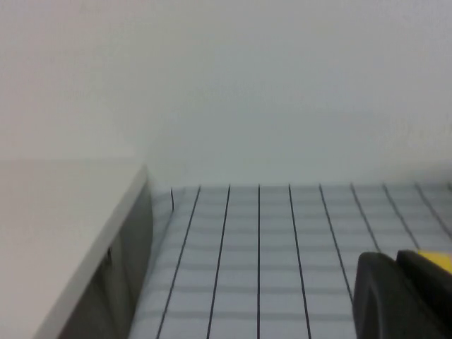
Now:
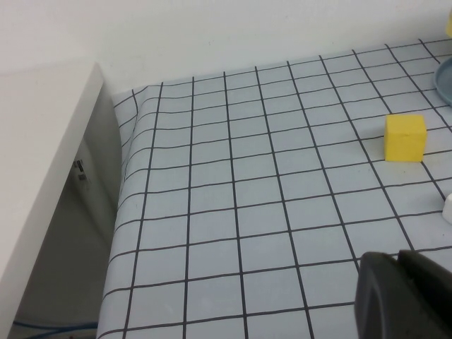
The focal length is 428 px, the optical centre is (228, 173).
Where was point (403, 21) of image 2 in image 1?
[433, 164]
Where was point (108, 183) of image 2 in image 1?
[130, 274]
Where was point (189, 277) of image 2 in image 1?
out of view
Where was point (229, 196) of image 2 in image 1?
[252, 309]
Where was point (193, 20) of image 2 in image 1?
[238, 137]
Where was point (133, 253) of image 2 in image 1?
out of view
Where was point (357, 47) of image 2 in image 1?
[387, 183]
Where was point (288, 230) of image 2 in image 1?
out of view
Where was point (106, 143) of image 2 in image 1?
[137, 234]
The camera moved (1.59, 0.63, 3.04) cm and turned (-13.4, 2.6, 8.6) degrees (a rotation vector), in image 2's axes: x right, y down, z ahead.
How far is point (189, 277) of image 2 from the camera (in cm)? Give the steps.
Match in image 1: out of view, so can't triangulate
Depth ≈ 39.2 cm
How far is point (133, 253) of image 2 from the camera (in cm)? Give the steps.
Match in image 1: out of view, so can't triangulate
Depth ≈ 42.5 cm
